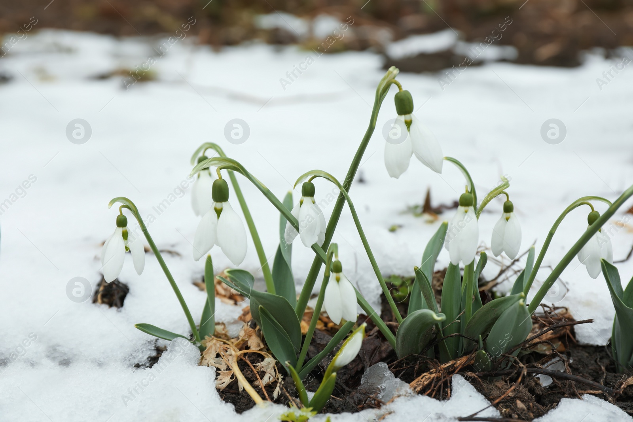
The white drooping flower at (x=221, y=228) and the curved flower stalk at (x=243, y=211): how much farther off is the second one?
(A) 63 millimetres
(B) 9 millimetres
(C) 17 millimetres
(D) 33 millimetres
A
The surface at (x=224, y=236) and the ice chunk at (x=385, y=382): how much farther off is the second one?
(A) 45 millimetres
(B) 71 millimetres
A
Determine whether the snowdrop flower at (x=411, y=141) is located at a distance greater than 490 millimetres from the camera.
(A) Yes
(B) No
B
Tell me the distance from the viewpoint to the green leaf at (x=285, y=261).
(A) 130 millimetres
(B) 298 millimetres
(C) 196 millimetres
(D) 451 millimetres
B
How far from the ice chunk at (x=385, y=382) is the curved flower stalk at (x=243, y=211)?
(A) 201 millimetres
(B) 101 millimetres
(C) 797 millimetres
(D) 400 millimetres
B
